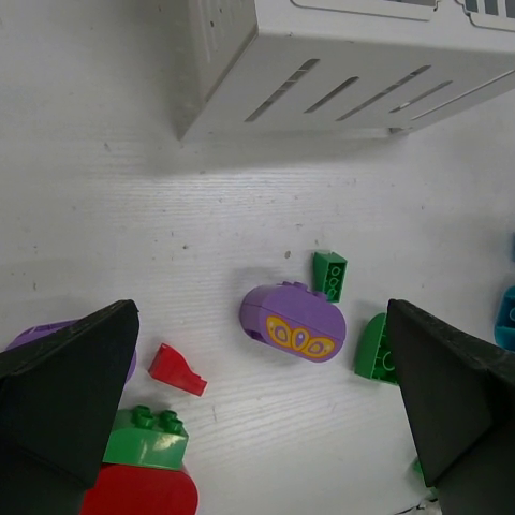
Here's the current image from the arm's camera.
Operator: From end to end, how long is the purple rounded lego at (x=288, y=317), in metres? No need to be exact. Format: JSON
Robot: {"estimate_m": 0.07}
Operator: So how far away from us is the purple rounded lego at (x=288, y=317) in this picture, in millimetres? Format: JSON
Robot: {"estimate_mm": 253}
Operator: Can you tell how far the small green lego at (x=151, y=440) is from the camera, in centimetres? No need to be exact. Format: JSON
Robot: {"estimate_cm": 22}
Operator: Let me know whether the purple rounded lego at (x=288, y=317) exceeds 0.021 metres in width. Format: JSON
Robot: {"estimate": true}
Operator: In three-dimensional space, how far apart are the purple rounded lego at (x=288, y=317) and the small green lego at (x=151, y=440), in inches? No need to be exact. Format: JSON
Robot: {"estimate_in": 4}
